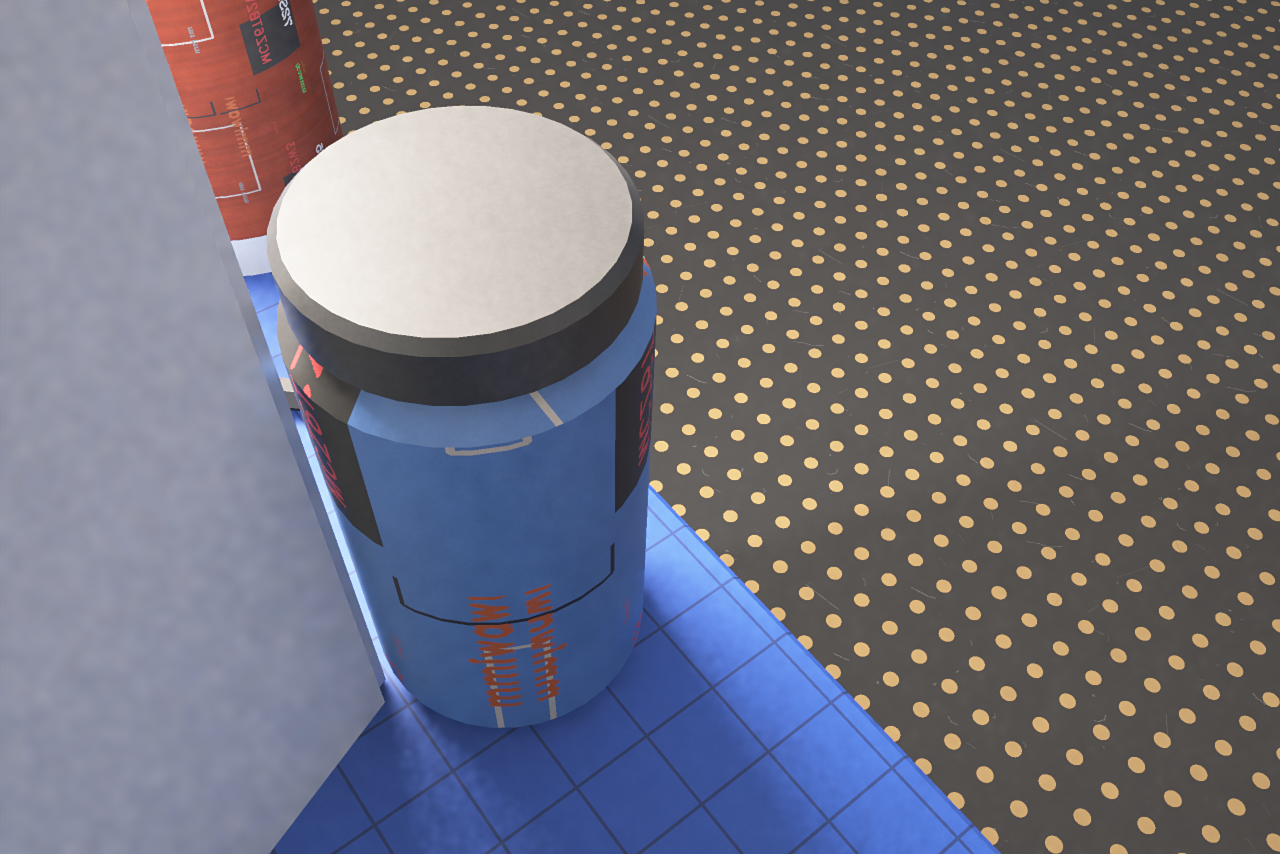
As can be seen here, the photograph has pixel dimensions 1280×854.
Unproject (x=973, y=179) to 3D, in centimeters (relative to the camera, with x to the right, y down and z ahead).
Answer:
(51.5, -38.2, 169.4)

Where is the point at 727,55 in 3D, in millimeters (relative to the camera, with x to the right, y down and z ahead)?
(151, -641, 1893)

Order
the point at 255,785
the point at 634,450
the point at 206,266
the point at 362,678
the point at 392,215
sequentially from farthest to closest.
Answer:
the point at 362,678, the point at 255,785, the point at 634,450, the point at 392,215, the point at 206,266

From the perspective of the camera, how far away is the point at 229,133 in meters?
0.314

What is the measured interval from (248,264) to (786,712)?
21.9cm

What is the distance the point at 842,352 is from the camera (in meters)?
1.458

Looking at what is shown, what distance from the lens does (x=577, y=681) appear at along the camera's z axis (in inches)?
9.71

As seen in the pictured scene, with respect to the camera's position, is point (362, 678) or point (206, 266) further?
point (362, 678)

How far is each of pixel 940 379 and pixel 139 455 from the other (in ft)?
4.465

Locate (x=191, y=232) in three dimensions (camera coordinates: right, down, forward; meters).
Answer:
(-0.059, -0.026, 0.145)

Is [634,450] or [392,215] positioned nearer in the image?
[392,215]

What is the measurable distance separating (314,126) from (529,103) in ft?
5.002

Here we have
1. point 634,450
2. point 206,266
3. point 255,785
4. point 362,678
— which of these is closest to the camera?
point 206,266

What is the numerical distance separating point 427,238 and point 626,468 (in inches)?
2.23

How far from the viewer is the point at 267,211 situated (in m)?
0.338

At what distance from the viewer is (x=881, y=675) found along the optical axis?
3.822 ft

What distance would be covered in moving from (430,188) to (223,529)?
0.213 ft

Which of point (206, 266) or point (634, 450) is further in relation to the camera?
point (634, 450)

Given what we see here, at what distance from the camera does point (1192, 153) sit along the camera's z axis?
1.747 m

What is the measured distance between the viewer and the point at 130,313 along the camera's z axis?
0.464ft

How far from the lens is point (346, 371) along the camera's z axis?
0.167m

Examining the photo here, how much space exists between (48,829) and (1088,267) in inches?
63.44

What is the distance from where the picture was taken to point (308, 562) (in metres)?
0.206
